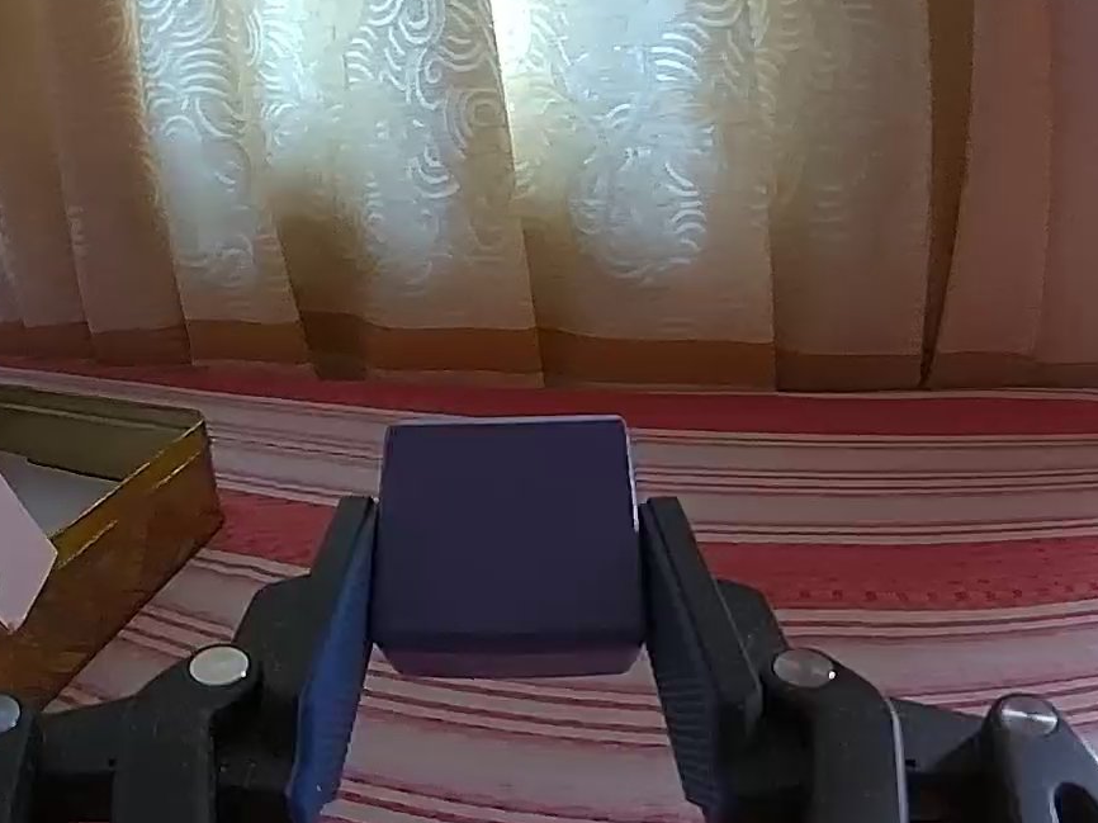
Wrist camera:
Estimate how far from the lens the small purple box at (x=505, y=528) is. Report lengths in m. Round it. 0.11 meters
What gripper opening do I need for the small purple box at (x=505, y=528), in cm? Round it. 4 centimeters
